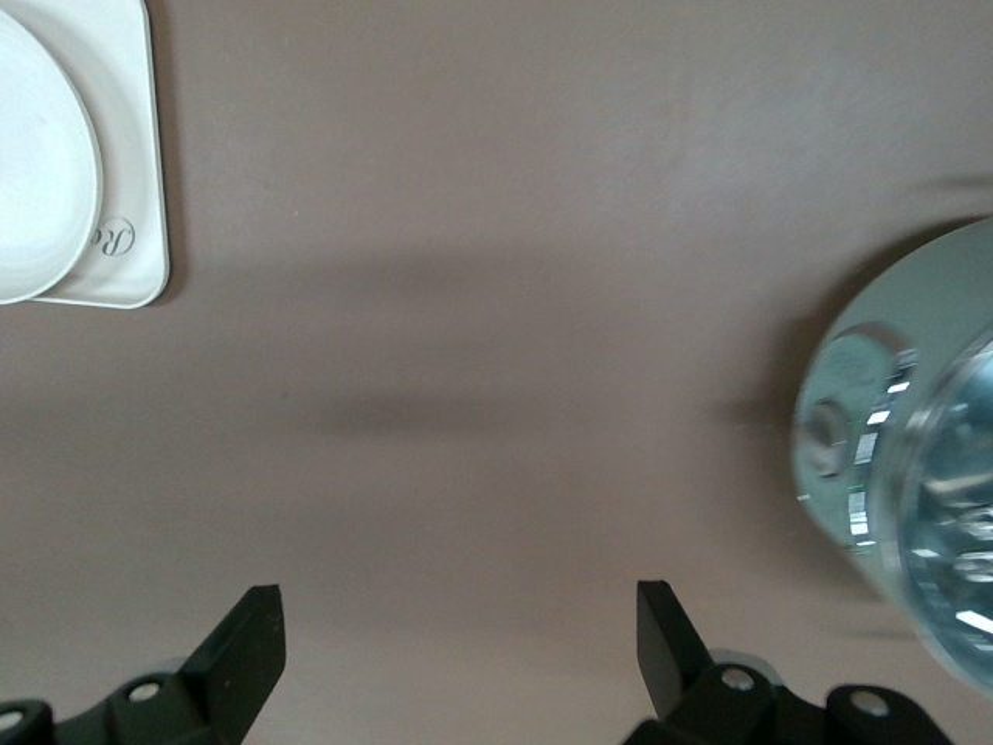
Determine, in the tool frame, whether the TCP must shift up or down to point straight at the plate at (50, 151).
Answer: Move up.
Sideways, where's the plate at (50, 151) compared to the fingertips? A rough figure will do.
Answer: 30 cm to the left, more or less.
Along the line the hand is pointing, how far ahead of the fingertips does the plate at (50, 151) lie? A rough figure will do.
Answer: About 27 cm along the axis.
